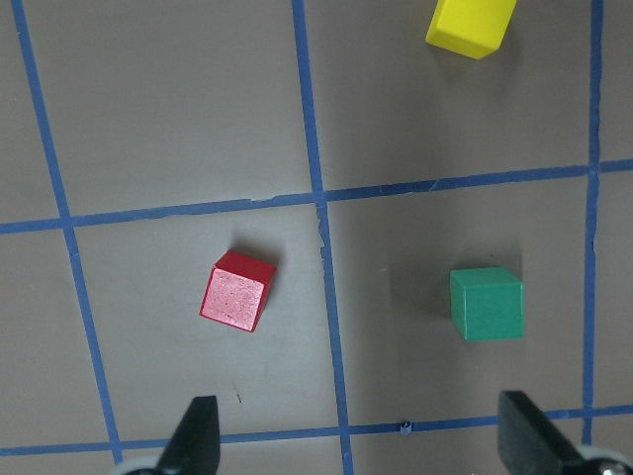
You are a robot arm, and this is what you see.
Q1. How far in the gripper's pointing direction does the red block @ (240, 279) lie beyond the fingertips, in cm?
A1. 21.9 cm

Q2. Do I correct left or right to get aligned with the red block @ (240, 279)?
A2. left

